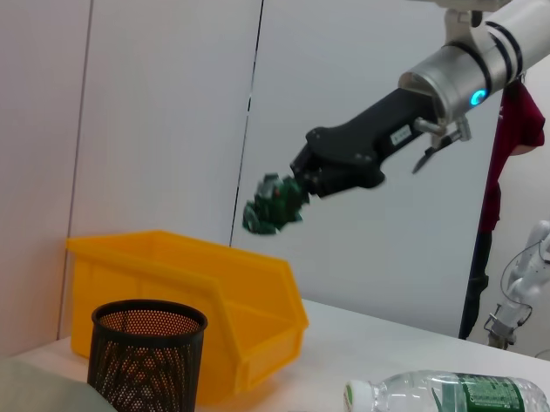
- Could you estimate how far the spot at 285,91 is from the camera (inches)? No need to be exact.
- I'd estimate 36 inches.
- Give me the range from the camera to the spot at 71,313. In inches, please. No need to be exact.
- I'd estimate 23 inches.
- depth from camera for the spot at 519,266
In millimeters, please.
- Around 1979 millimeters.
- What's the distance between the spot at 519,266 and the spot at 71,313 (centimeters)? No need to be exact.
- My estimate is 179 centimeters.
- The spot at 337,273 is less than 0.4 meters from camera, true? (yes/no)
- No.
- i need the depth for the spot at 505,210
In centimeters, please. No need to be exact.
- Maybe 235 centimeters.
